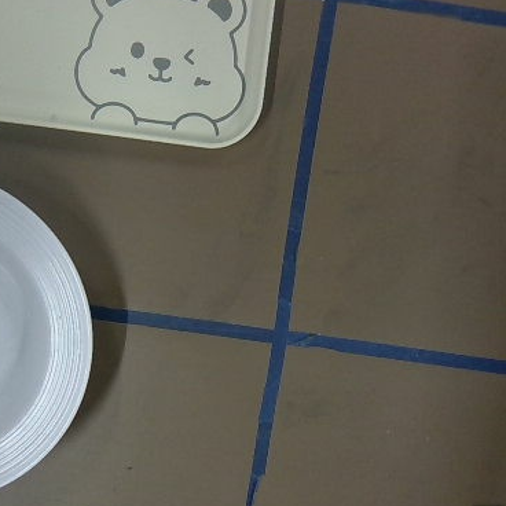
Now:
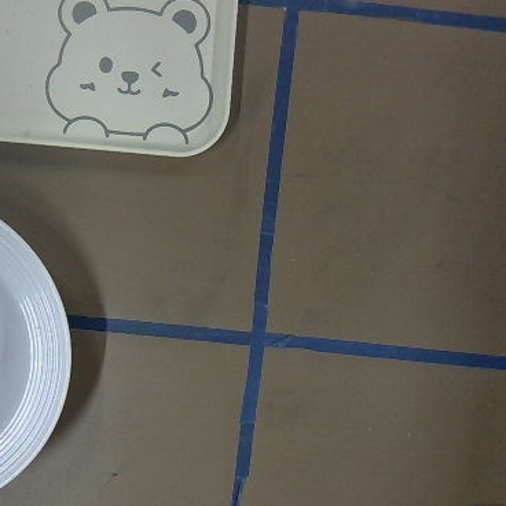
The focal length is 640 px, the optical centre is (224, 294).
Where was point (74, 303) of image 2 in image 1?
[97, 293]
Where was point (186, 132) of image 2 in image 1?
[217, 123]
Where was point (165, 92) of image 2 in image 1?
[197, 81]
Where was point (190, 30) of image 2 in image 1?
[225, 18]
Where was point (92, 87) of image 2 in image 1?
[123, 72]
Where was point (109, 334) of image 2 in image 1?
[129, 326]
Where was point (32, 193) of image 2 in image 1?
[56, 179]
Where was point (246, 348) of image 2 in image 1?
[268, 346]
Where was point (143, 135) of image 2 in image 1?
[173, 124]
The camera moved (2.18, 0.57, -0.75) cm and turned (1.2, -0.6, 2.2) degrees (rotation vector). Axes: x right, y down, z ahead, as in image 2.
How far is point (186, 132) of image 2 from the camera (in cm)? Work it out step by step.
Match in image 1: (217, 123)
Lens distortion: small
Without the rotation = (217, 123) rotated by (-1.2, 0.6, -2.2) degrees = (217, 138)
Disparity in x = 217 - 186 = 31 px
Pixels from centre = 217 - 224 = -7 px
Depth = (focal length * move right - pixels from centre * move ahead) / disparity = (640 * 2.18 - (-7) * (-0.75)) / 31 = (1395.2 - 5.25) / 31 = 1389.95 / 31 = 44.8 cm
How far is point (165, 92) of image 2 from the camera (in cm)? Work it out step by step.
Match in image 1: (197, 81)
Lens distortion: small
Without the rotation = (197, 81) rotated by (-1.2, 0.6, -2.2) degrees = (196, 97)
Disparity in x = 196 - 165 = 31 px
Pixels from centre = 196 - 224 = -28 px
Depth = (focal length * move right - pixels from centre * move ahead) / disparity = (640 * 2.18 - (-28) * (-0.75)) / 31 = (1395.2 - 21) / 31 = 1374.2 / 31 = 44.3 cm
